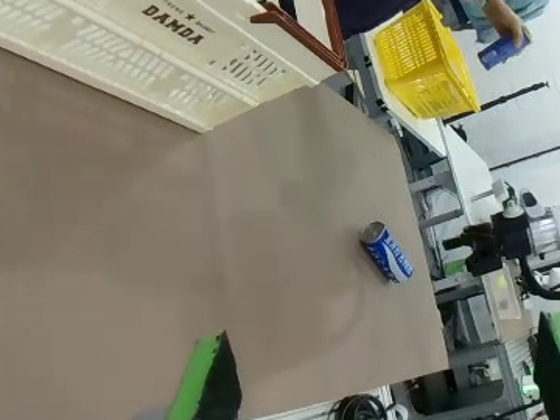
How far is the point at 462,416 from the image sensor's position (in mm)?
2605

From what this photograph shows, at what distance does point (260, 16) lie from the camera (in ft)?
1.609

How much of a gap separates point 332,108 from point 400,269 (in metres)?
0.350

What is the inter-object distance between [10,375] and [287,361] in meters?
0.395

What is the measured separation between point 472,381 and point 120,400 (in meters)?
3.105

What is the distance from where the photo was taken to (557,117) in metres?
4.236

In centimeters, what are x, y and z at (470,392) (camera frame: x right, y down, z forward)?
(104.1, 103.7, 290.9)

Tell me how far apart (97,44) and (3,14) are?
0.318ft

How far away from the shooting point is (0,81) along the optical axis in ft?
1.508

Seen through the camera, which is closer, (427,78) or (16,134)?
(16,134)

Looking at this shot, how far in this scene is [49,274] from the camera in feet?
1.493

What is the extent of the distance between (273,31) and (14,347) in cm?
36.0

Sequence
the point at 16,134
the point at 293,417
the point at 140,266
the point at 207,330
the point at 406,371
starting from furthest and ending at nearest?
1. the point at 406,371
2. the point at 293,417
3. the point at 207,330
4. the point at 140,266
5. the point at 16,134

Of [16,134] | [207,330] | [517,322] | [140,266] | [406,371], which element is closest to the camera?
[16,134]

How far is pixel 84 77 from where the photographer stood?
1.760 feet

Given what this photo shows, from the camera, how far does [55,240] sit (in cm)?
47.1

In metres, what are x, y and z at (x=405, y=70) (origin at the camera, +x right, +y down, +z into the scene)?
(0.378, -0.427, 1.652)

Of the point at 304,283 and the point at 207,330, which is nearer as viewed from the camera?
the point at 207,330

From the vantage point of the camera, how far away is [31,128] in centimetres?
48.0

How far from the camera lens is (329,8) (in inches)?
25.14

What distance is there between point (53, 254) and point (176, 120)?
0.254 metres

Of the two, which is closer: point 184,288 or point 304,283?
point 184,288

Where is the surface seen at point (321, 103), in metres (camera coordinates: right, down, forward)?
(0.078, -0.207, 1.077)
